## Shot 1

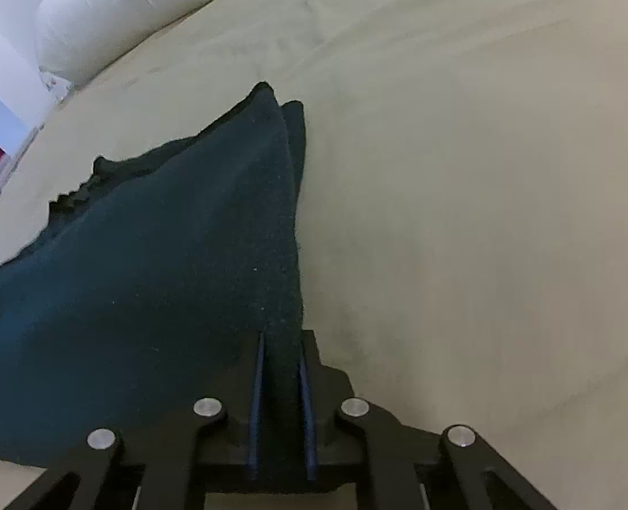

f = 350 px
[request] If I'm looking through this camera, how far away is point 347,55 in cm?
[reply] 27cm
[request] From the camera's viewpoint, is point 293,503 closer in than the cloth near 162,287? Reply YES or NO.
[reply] YES
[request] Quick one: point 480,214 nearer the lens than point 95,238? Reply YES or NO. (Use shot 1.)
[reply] YES
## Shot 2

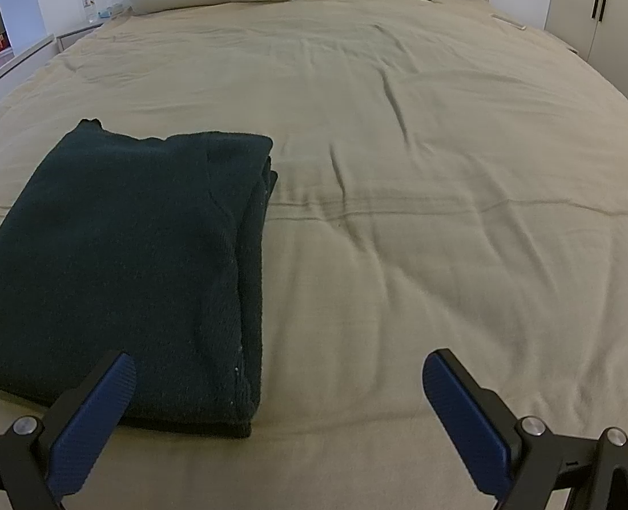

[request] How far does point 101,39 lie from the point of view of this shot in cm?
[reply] 75cm
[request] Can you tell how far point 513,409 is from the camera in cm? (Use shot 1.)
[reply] 10cm
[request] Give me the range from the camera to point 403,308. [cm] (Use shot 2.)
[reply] 25cm
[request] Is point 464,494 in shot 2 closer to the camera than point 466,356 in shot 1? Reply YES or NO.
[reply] NO
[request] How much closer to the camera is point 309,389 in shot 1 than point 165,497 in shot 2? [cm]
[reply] 7cm
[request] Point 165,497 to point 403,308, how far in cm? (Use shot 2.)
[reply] 21cm
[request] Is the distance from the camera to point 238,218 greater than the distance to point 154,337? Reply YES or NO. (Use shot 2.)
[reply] YES
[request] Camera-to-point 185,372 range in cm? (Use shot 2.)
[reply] 18cm
